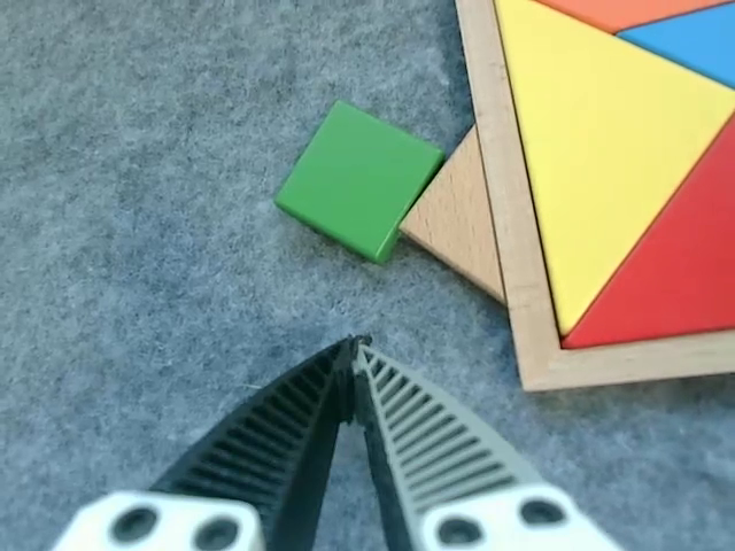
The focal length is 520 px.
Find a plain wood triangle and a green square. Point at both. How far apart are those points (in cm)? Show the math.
Plain wood triangle: pixel (450, 220), depth ≈ 13.8 cm
Green square: pixel (363, 171), depth ≈ 14.5 cm
Offset in the image plane ≈ 2.7 cm
Depth offset = 14.5 - 13.8 = 0.7 cm
Total distance = √(offset in the image plane² + depth offset²) = √(2.7² + 0.7²) = 2.8 cm
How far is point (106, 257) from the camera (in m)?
0.18
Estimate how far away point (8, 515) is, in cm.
16.8
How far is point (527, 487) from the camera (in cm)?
7.8
